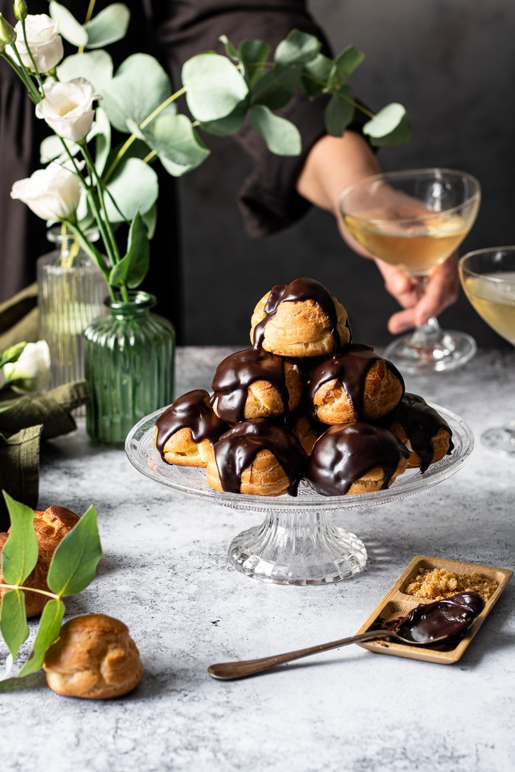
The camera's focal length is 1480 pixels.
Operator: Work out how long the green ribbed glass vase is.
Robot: ~10.8 centimeters
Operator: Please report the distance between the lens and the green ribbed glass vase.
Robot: ~102.0 centimeters
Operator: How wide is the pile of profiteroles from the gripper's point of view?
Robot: ~15.2 centimeters
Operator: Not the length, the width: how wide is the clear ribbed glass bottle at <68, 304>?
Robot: ~4.8 centimeters
